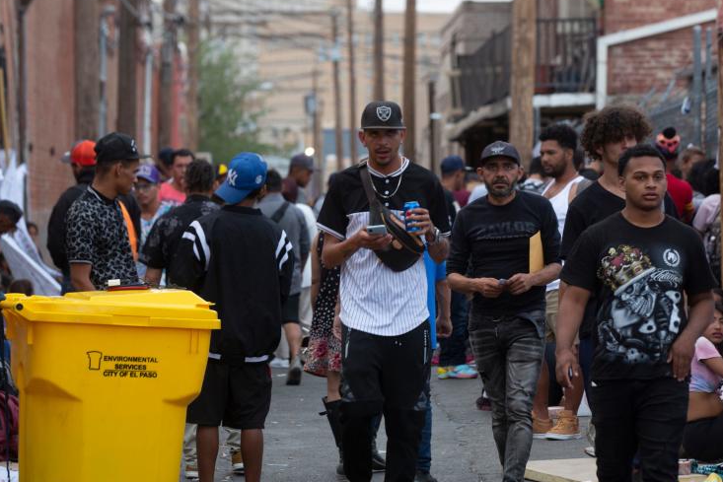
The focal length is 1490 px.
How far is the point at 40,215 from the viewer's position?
24.6 meters

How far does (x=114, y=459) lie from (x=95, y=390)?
1.02ft

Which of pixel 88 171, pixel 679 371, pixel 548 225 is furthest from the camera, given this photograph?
pixel 88 171

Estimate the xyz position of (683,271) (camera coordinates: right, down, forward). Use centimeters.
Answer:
(134, 13, 620)

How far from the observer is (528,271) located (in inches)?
320

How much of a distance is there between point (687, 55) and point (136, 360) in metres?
20.9

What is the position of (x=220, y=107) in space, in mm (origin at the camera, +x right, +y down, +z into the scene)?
(-5647, -5331, 59885)

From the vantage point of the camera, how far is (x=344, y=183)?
7.18m

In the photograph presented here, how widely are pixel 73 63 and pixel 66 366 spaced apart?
74.3ft

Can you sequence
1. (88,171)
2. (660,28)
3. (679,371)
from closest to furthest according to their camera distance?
(679,371) < (88,171) < (660,28)

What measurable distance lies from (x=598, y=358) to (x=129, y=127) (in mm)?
21348

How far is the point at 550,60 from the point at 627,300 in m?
25.5

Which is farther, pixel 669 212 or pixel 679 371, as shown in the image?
pixel 669 212

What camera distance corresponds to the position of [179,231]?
9.19 meters

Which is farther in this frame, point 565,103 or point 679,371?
point 565,103

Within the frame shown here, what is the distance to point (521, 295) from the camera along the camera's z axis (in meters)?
7.89

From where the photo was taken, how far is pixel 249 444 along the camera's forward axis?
7624 millimetres

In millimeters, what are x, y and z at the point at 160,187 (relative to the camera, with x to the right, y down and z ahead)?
(-1999, -529, 14855)

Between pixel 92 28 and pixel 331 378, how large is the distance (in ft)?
42.1

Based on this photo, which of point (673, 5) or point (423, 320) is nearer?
point (423, 320)

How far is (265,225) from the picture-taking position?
7.83 meters

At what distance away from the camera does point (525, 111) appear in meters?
20.1

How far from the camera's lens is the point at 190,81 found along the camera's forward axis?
133 feet
